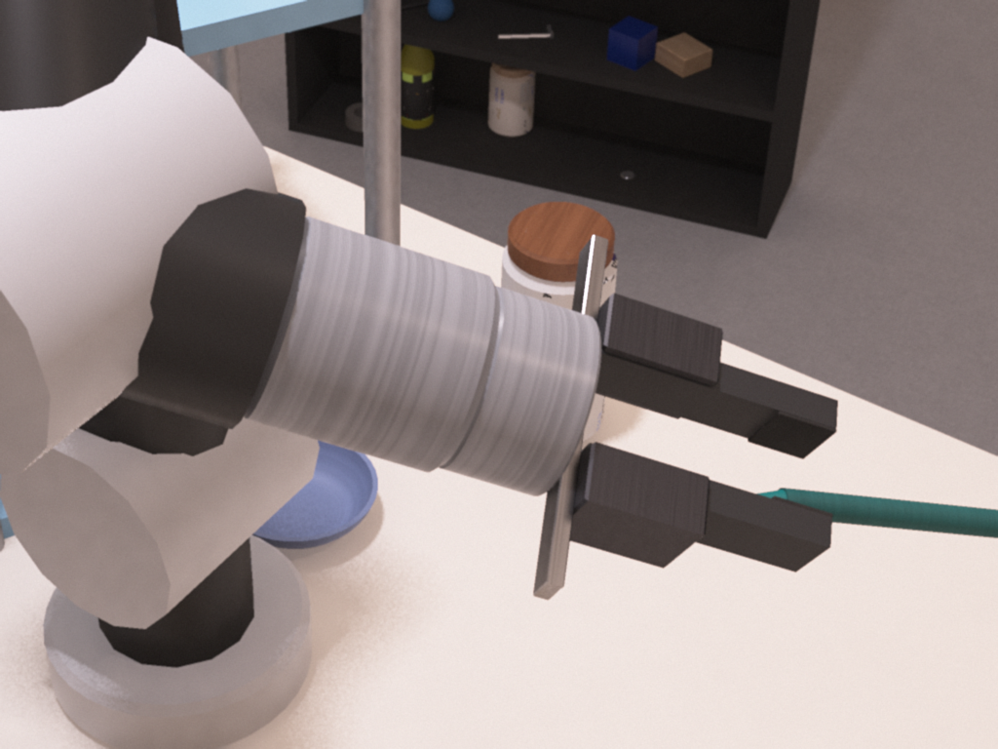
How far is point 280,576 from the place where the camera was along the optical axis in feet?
3.080

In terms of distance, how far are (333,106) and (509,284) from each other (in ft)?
6.903

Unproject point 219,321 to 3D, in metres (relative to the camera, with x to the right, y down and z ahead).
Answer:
(-0.083, -0.016, 0.556)

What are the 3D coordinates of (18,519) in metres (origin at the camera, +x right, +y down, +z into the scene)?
(-0.217, 0.065, 0.849)

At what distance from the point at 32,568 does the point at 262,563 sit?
132 mm

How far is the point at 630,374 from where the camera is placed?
2.073 feet

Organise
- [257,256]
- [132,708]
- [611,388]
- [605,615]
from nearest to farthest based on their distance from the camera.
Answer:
[257,256] < [611,388] < [132,708] < [605,615]

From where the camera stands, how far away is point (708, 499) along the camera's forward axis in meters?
0.609

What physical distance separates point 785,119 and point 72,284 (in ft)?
7.467

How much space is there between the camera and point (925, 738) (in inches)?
36.12

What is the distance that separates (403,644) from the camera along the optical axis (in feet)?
3.129

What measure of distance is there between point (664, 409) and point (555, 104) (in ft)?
7.958

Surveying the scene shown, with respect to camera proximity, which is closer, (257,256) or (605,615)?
(257,256)

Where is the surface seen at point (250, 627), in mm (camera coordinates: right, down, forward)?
(-120, 122, 912)

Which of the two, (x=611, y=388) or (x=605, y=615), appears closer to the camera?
(x=611, y=388)

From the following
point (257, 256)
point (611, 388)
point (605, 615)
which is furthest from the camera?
point (605, 615)

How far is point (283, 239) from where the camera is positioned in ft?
1.860

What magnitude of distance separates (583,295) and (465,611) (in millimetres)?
368

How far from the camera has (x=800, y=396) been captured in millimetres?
644

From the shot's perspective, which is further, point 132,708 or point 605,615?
point 605,615

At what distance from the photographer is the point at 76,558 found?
33.02 inches

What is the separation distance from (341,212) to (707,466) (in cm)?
32.9

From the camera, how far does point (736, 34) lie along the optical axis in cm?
284.5
